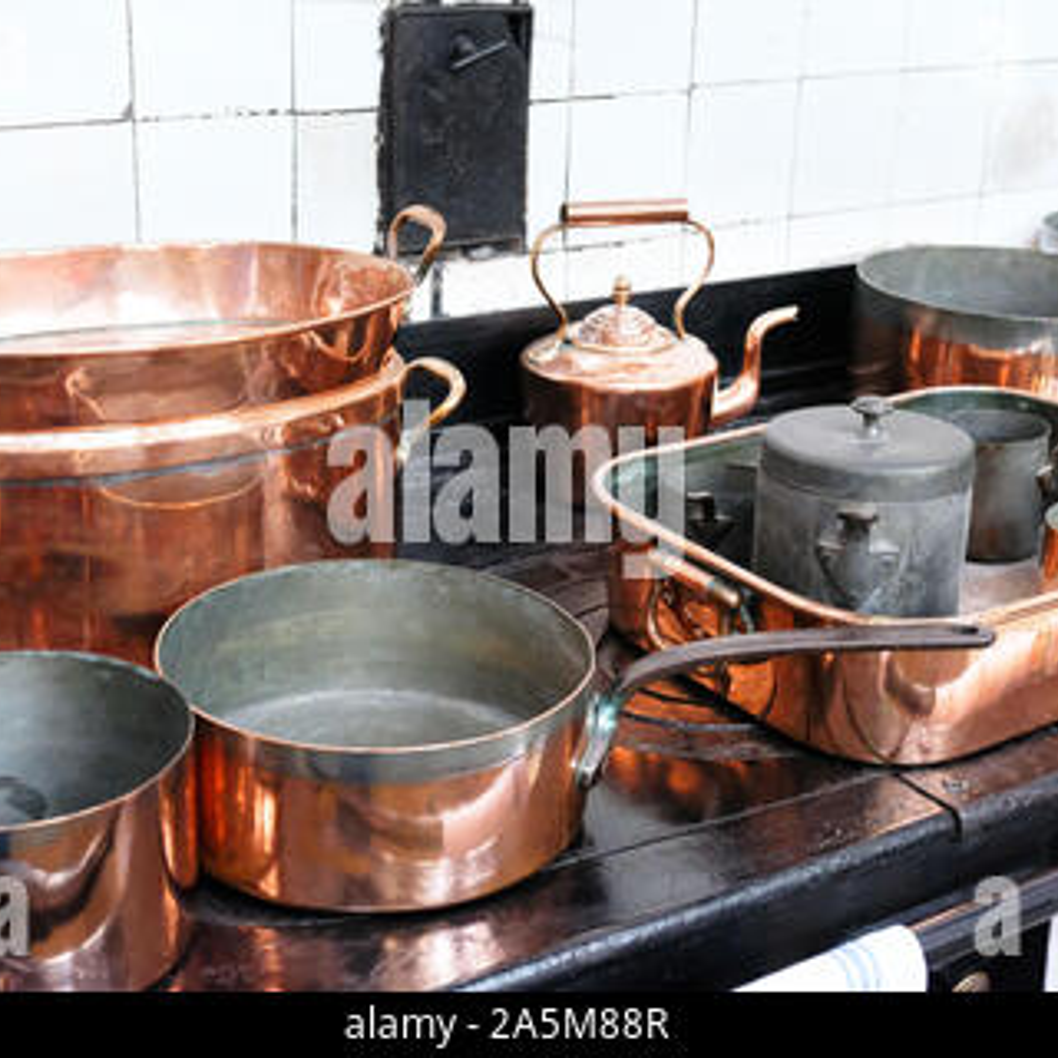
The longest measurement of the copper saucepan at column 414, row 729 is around 54 cm.
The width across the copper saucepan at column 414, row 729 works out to 23 cm.
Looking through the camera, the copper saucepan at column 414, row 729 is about 184 cm away.
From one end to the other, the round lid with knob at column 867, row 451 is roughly 15 cm.
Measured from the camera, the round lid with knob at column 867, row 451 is 185 cm away.
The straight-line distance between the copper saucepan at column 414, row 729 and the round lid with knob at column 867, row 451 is 38 cm.
